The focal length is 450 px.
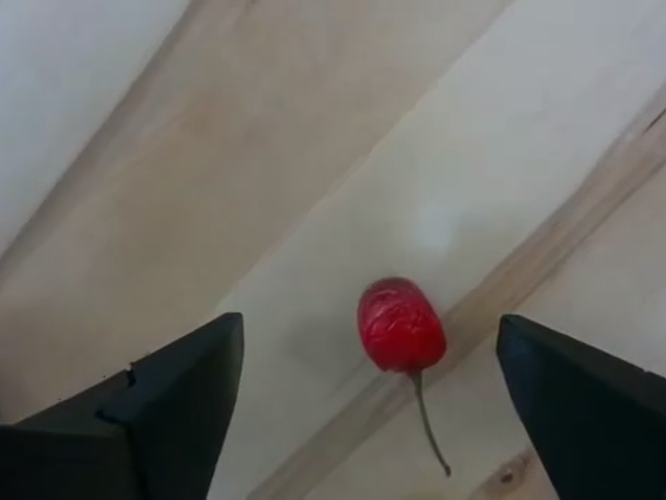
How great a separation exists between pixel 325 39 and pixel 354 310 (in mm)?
68

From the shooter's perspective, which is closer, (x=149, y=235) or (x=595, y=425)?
(x=595, y=425)

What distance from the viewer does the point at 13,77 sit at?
112mm

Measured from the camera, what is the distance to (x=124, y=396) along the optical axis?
6.4cm

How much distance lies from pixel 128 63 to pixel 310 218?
5.9cm

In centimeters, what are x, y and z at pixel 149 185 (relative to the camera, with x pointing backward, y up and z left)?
(-11.6, 1.7, 4.8)

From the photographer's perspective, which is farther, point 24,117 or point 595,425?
point 24,117

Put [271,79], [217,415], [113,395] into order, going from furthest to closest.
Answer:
1. [271,79]
2. [217,415]
3. [113,395]

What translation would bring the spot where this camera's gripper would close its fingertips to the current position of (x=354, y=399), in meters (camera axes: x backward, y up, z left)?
(-0.013, -0.021, 0.004)

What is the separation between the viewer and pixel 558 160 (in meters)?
0.112

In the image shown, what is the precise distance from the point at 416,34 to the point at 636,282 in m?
0.085

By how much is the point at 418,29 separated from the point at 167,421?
0.329 ft

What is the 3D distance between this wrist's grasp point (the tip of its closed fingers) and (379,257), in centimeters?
2.0

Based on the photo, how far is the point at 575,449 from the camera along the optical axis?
0.079m

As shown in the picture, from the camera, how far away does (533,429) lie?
9.1 cm

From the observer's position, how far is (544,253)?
0.380ft

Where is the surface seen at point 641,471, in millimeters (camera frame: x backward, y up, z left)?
(-64, -32, -45)

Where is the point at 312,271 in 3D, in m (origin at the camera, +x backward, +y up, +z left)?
(-0.118, -0.006, 0.005)

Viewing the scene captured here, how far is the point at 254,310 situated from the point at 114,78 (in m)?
0.068

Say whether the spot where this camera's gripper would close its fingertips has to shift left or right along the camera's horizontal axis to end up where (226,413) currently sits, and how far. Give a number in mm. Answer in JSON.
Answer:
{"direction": "left", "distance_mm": 32}

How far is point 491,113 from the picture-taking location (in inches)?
4.37

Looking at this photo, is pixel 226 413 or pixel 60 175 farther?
pixel 60 175

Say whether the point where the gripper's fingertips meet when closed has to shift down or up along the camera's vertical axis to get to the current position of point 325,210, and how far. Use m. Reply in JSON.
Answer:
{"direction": "up", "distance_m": 0.030}

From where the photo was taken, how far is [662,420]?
0.060m

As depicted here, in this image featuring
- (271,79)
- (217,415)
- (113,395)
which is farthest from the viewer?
(271,79)

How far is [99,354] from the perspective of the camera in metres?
0.123

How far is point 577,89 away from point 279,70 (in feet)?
0.240
